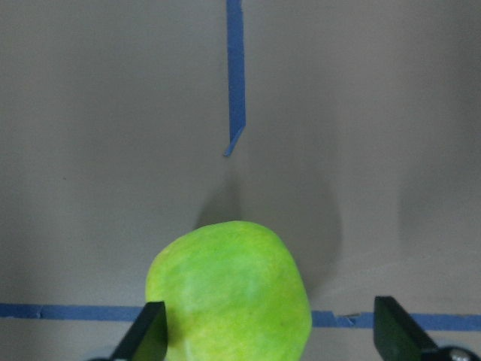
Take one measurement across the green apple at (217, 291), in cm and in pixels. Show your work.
Physical size ≈ 7.9 cm
Edge pixels: (146, 291), (304, 291)
Size in pixels = 304 - 146 = 158 px
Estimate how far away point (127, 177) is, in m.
0.221
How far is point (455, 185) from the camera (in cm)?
19.5
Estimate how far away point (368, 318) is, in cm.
20.4
